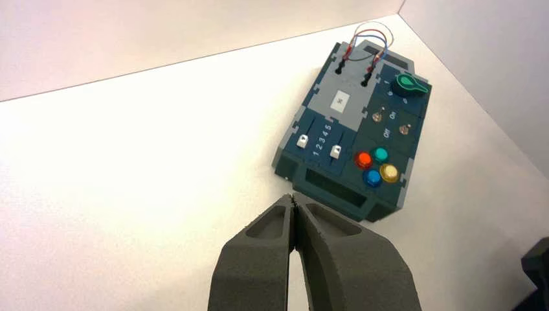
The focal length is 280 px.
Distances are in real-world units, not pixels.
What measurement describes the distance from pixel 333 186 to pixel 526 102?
0.515 meters

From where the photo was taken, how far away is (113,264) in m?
0.413

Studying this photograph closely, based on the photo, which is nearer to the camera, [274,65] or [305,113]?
[305,113]

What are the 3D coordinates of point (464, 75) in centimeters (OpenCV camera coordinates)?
(48.9, -20.9, 71.1)

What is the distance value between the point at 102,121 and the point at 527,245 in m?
0.842

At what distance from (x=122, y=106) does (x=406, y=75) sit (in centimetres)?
55.3

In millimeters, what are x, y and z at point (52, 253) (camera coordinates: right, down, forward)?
(-323, 142, 407)

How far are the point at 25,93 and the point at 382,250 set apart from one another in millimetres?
659

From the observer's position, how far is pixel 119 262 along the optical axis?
1.364 feet

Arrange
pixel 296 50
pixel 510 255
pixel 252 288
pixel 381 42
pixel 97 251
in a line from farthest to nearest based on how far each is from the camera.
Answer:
pixel 381 42 > pixel 296 50 > pixel 510 255 > pixel 97 251 > pixel 252 288

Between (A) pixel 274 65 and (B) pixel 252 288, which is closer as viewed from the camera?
(B) pixel 252 288

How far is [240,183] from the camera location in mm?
503

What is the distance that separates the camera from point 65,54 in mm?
480

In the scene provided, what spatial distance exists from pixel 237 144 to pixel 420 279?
40.2 centimetres

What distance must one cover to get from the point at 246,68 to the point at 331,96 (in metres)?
0.216

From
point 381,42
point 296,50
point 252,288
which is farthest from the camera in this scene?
point 381,42

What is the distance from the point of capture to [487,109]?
68.9 cm

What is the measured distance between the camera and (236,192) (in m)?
0.494

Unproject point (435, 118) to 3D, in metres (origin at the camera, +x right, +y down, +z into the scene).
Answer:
(0.378, -0.089, 0.651)

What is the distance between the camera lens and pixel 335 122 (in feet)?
1.620

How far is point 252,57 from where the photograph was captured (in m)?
0.645

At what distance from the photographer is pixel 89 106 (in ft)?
1.718

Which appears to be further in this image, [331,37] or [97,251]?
[331,37]
